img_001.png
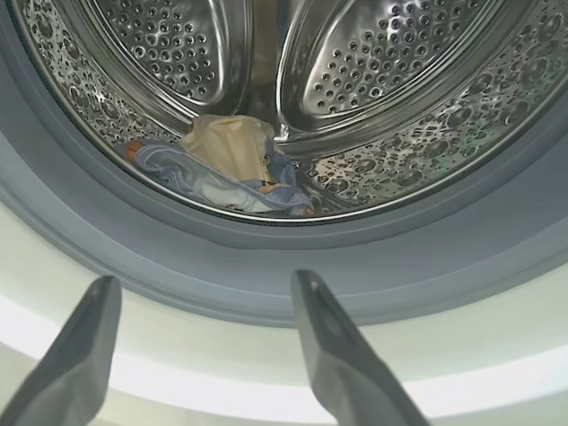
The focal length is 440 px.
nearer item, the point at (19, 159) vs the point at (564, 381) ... point at (19, 159)
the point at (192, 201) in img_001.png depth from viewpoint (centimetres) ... 28.8
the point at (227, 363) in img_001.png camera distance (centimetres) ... 28.4
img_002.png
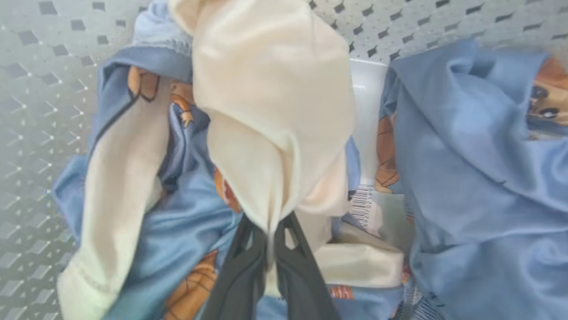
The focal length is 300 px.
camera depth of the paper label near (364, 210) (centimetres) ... 19.5
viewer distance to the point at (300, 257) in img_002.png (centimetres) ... 7.9
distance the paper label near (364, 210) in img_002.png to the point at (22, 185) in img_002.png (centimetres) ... 18.2
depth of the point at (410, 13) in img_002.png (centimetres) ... 12.6
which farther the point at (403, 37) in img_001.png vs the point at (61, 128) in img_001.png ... point at (403, 37) in img_001.png
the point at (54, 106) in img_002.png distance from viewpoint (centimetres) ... 13.4
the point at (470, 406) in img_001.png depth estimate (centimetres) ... 29.0
